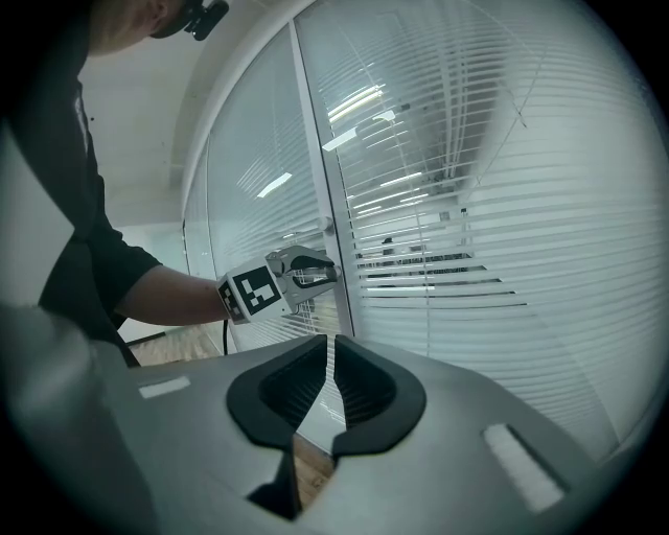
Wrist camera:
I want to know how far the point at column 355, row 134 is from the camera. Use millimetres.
roughly 253 millimetres

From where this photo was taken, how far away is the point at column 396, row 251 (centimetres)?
roughly 25.7 centimetres

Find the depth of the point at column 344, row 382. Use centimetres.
roughly 8.8 centimetres

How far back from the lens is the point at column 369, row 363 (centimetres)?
roughly 7.0 centimetres

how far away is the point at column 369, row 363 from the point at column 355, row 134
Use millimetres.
roughly 353 millimetres

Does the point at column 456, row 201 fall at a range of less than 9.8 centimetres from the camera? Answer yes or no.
no

